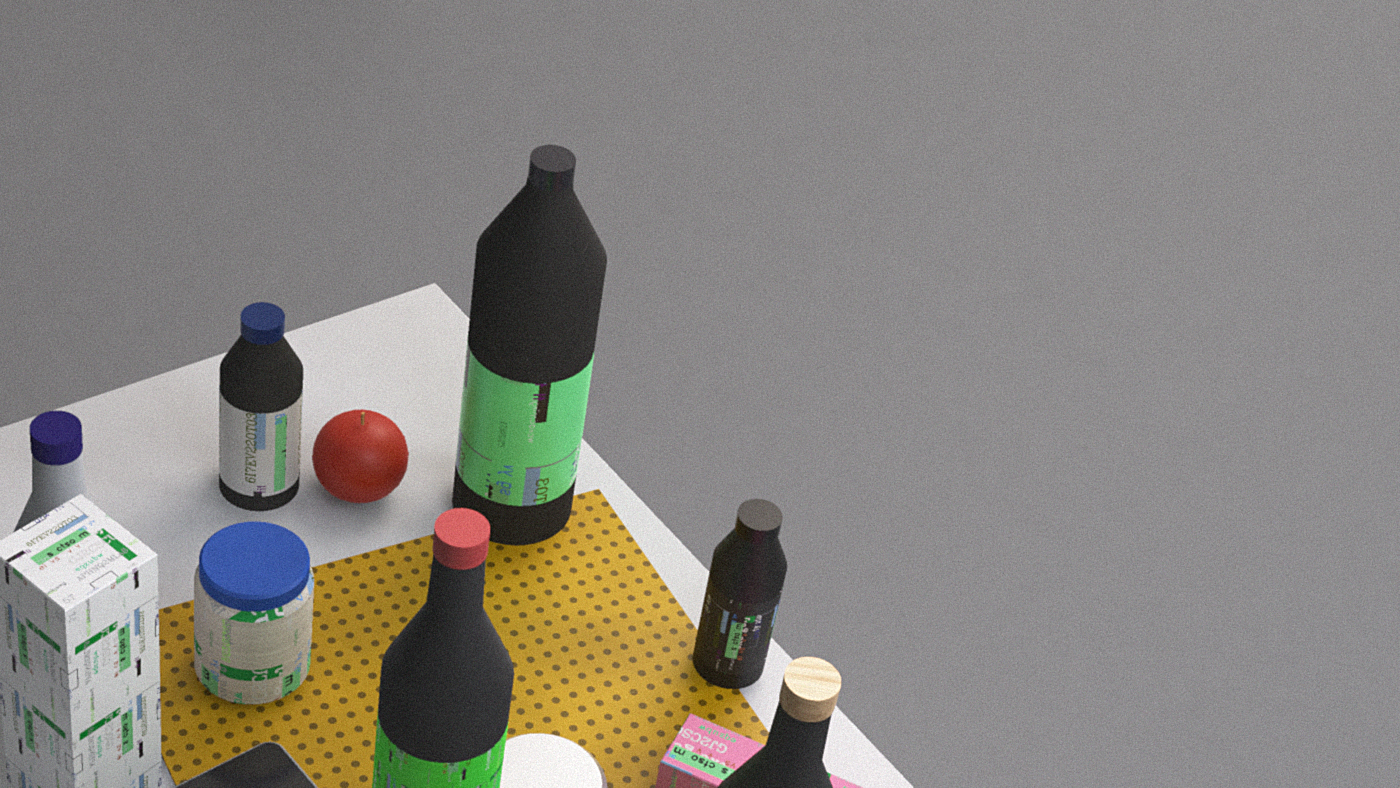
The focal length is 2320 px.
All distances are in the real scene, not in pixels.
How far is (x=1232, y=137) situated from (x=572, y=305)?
2413mm

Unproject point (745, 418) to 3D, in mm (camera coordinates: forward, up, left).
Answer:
(3045, -32, -60)

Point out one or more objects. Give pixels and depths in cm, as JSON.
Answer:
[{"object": "box", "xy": [79, 653], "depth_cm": 132.6}]

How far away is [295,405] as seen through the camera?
162.0cm

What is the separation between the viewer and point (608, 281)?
322.3 cm

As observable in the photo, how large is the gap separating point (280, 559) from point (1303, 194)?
8.206 ft

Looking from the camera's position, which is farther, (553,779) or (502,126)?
(502,126)

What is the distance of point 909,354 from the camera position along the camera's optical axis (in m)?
3.19

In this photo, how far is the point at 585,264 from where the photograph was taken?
5.022ft

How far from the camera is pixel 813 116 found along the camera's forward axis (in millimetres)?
3606

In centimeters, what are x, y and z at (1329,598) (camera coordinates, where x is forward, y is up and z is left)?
(294.1, -25.9, -79.8)

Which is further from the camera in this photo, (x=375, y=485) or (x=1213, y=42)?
(x=1213, y=42)

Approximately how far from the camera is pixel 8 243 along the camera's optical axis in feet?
10.19

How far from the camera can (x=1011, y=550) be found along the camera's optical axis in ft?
9.60

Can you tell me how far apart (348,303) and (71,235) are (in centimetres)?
39.1

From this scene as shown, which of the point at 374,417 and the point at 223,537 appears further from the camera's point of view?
the point at 374,417

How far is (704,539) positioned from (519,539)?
47.43 inches

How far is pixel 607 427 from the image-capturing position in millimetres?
2994
